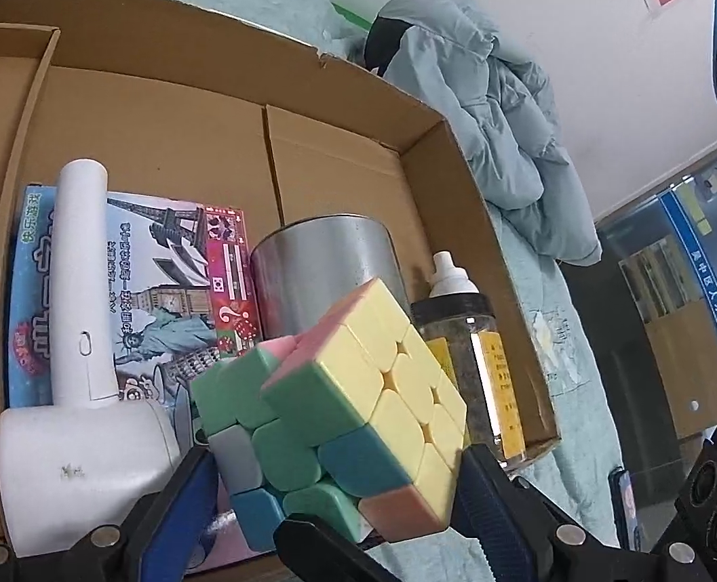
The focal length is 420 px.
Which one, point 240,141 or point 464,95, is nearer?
point 240,141

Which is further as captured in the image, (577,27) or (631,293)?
(631,293)

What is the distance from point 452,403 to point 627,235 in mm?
2791

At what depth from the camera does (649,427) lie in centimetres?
206.8

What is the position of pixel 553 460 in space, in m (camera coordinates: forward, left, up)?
(0.438, -0.240, -0.198)

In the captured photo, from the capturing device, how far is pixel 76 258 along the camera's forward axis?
137 mm

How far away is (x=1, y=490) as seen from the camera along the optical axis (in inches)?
3.00

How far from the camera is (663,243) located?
209.8 centimetres

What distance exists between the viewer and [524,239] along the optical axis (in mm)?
684

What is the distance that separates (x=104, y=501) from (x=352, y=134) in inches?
16.10

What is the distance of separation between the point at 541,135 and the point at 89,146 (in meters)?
0.592

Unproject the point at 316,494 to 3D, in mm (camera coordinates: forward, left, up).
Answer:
(95, 10, -51)

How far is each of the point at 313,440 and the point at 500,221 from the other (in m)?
0.618

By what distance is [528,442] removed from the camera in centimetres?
32.0

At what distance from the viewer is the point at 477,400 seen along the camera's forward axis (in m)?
0.241

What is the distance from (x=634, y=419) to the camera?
2161 mm
